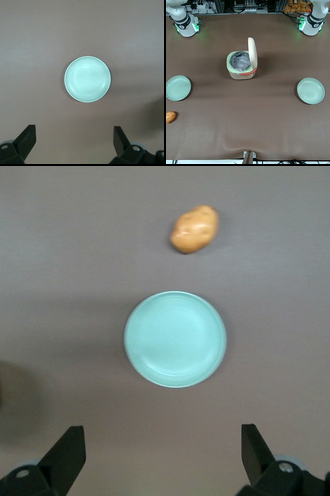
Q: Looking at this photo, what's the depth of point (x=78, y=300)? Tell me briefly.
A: Looks like 558 mm.
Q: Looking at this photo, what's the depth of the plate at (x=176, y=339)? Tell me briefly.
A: Looks like 543 mm.
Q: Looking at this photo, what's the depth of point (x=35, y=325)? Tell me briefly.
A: Looks like 578 mm.
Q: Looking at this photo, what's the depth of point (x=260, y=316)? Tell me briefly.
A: Looks like 529 mm.
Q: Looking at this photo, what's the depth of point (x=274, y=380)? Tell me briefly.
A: Looks like 553 mm.
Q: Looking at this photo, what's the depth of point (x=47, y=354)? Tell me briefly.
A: Looks like 589 mm.
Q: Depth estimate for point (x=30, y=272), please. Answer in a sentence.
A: It's roughly 556 mm from the lens.
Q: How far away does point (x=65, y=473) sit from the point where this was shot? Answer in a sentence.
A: I'd say 119 mm.
